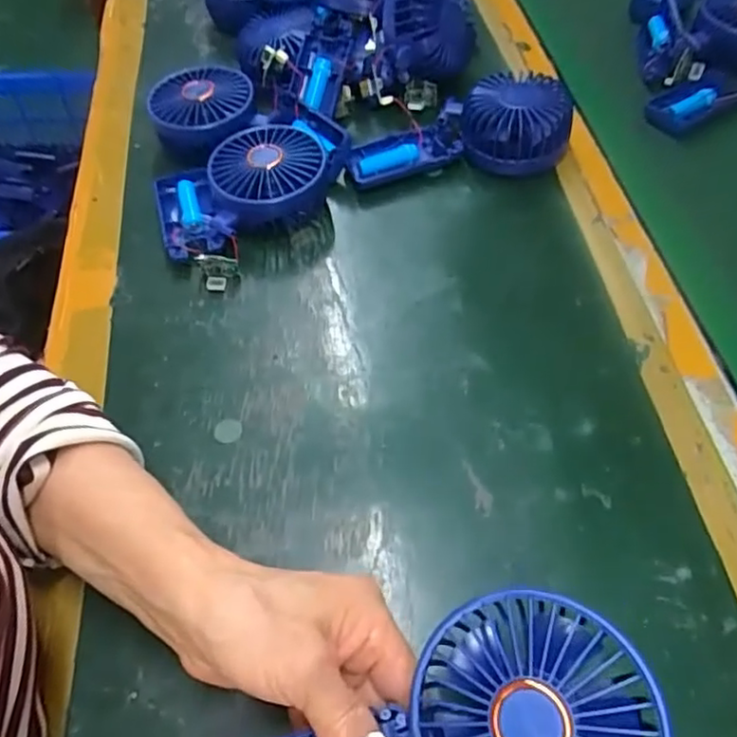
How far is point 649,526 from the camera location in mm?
331

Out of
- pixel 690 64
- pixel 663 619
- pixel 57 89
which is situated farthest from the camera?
pixel 57 89

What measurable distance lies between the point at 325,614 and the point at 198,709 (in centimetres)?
10.5

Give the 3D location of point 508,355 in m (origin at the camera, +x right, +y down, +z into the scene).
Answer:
(0.091, -0.008, 0.401)

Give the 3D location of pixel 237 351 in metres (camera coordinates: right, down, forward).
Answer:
(-0.088, -0.011, 0.410)

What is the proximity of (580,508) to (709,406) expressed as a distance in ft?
0.363

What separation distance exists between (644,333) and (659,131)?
0.242 metres

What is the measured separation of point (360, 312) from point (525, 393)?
125mm

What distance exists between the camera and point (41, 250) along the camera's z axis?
26.92 inches

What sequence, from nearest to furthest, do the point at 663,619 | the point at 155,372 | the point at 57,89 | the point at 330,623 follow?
the point at 330,623
the point at 663,619
the point at 155,372
the point at 57,89

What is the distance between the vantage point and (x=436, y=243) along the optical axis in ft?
1.528

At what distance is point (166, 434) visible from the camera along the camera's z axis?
1.226 ft

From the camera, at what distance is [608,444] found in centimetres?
36.0

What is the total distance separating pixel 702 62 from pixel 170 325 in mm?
529

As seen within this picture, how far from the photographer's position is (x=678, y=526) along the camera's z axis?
33.0 centimetres

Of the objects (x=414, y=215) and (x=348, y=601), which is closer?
(x=348, y=601)

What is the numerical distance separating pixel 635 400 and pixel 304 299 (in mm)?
226

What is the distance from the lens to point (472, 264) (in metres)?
0.448

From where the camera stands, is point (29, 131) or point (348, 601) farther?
point (29, 131)

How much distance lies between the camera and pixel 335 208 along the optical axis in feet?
1.625

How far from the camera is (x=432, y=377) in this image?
1.295 ft

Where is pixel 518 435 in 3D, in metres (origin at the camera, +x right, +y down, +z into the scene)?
(0.089, 0.041, 0.367)

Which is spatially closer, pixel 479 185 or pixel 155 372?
pixel 155 372
